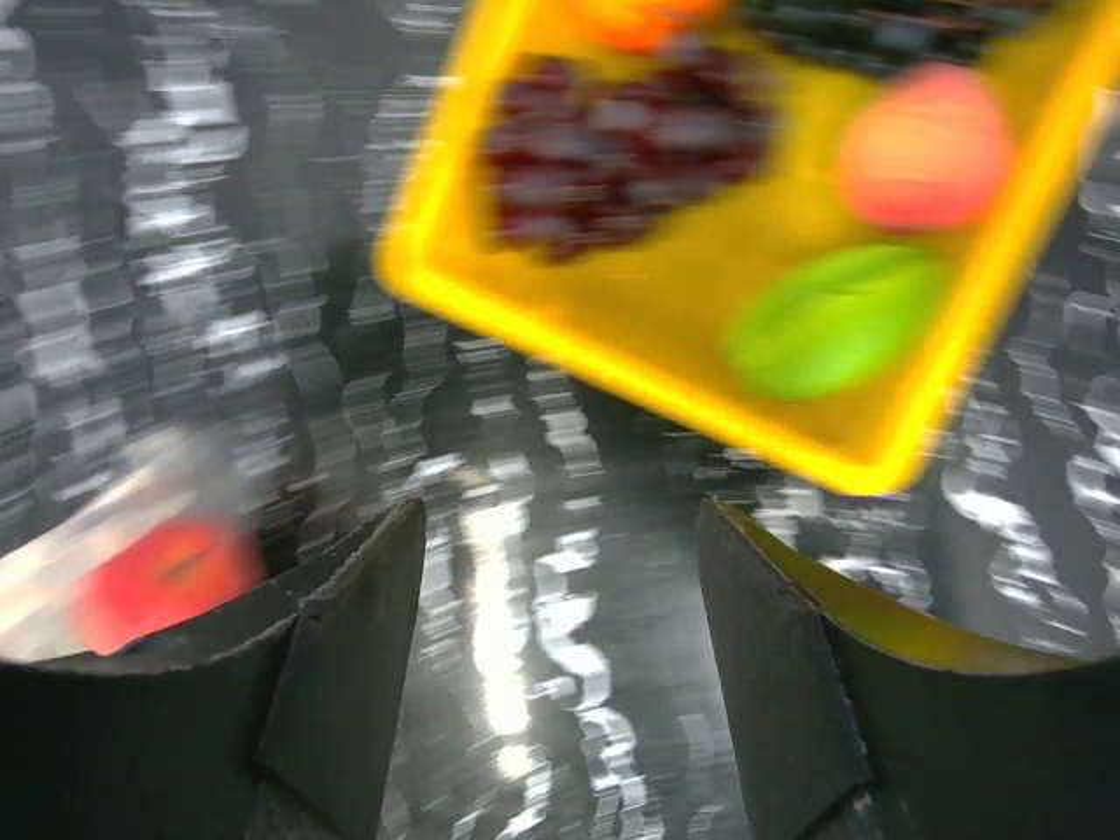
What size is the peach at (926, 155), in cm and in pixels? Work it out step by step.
Actual size: about 6.4 cm
Opposite edges: (879, 98), (978, 216)
Apparent size = sqrt((978 - 879)^2 + (216 - 98)^2) = 154 px
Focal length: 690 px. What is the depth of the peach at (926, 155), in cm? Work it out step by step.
Depth = focal length * actual size / apparent size = 690 * 6.4 / 154 = 28.7 cm
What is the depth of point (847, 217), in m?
0.33
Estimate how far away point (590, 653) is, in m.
0.38
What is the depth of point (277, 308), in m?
0.41
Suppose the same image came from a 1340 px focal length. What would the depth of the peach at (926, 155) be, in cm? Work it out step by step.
Depth = focal length * actual size / apparent size = 1340 * 6.4 / 154 = 55.7 cm
